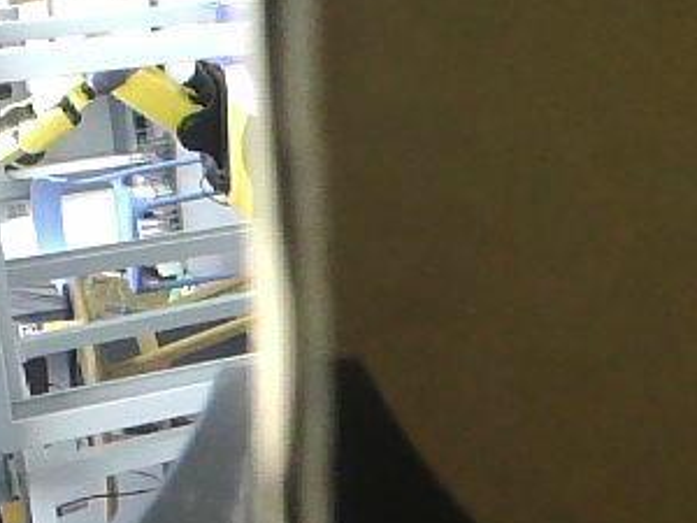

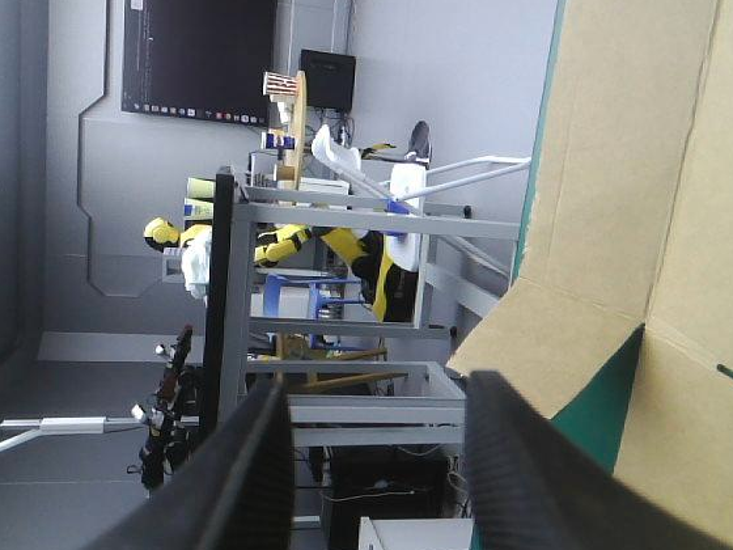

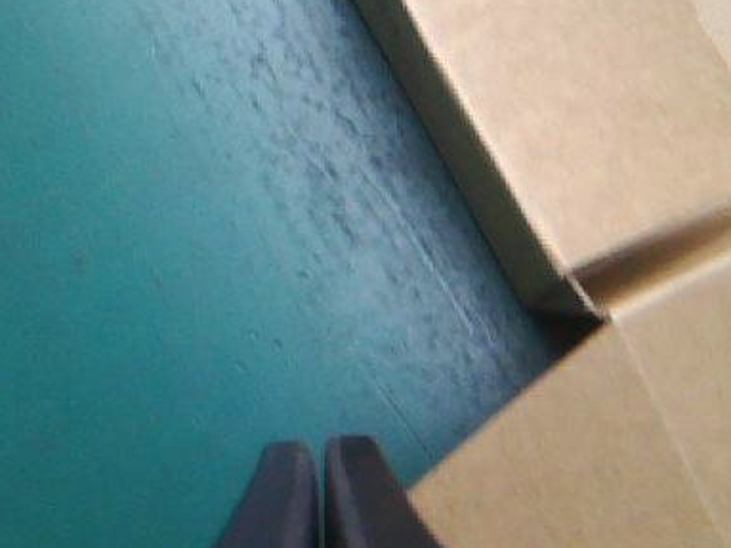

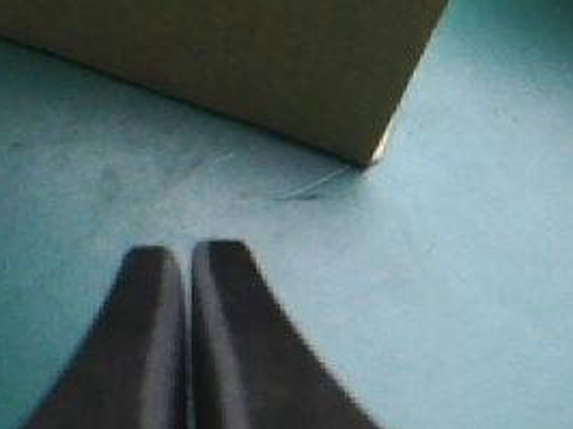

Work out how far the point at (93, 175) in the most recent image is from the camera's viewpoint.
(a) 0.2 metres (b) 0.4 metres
a
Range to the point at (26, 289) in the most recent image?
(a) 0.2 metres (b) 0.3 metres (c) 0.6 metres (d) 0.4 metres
a
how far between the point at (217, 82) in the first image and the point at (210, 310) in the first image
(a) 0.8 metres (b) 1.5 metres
a
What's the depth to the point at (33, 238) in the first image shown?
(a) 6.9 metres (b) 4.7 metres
b
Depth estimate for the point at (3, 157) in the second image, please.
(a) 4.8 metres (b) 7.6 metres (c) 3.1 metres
a
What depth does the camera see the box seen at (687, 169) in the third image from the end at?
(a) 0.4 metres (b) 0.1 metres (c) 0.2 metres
a
